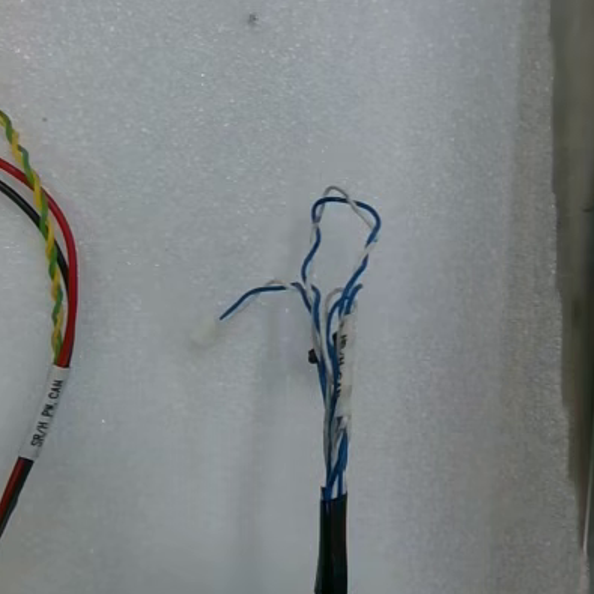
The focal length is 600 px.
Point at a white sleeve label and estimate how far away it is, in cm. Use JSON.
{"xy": [33, 442], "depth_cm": 14.3}
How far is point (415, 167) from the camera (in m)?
0.150
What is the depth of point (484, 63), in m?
0.148
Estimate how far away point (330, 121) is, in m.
0.143
